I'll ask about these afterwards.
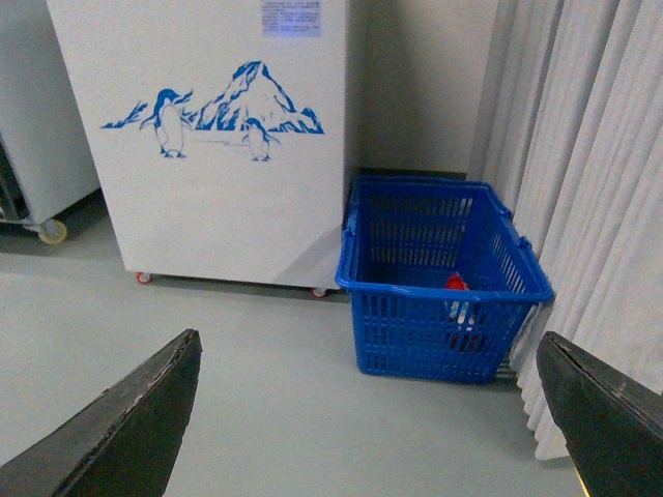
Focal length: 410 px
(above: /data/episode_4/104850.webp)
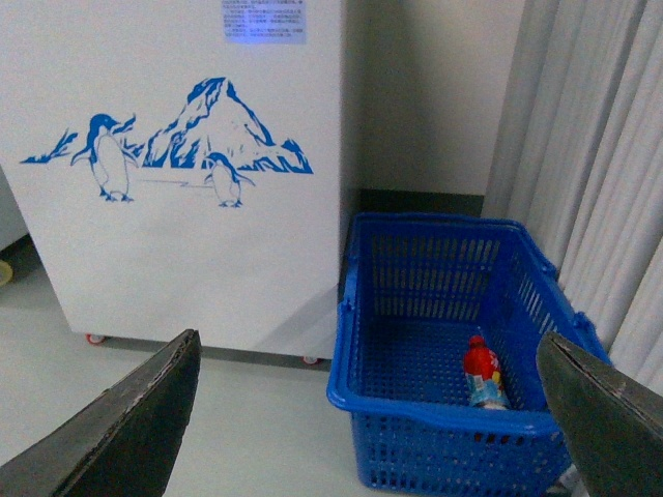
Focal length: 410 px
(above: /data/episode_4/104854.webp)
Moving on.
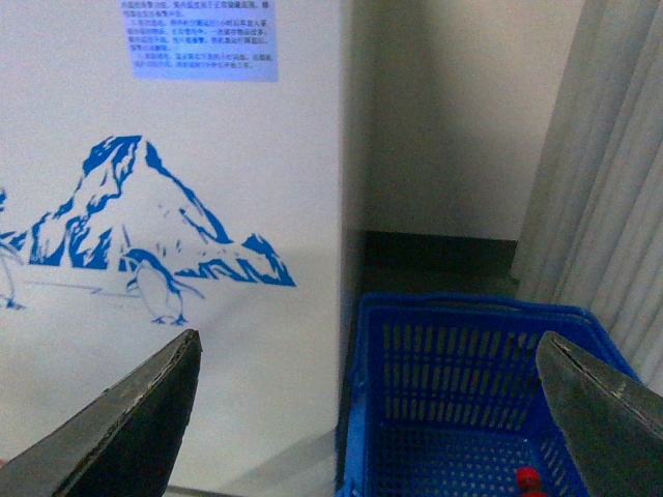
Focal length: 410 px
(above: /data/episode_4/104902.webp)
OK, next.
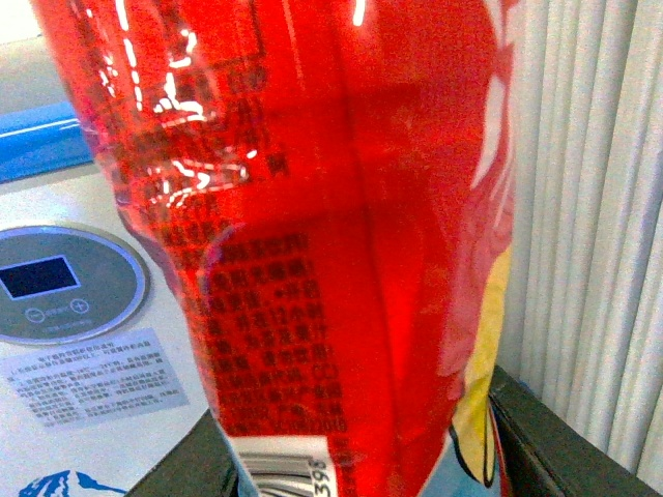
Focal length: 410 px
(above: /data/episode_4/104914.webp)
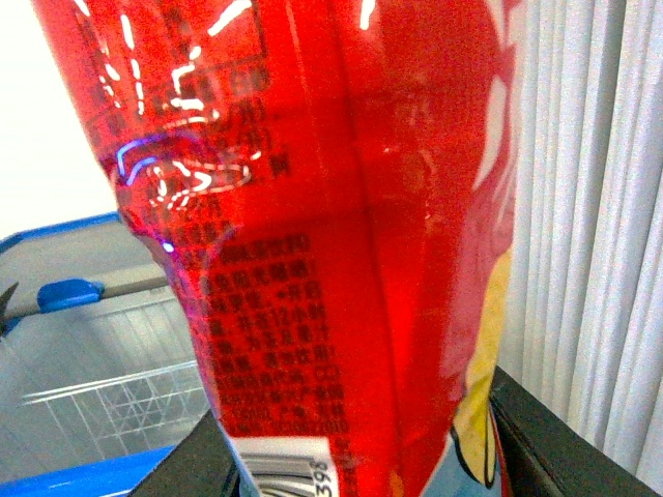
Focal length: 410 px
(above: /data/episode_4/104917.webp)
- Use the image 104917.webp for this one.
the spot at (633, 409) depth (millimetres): 419
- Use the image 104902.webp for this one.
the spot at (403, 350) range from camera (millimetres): 641
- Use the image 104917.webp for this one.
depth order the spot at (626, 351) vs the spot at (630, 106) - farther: spot at (626, 351)
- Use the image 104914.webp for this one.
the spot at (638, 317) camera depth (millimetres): 396
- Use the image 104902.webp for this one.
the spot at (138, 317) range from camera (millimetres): 369
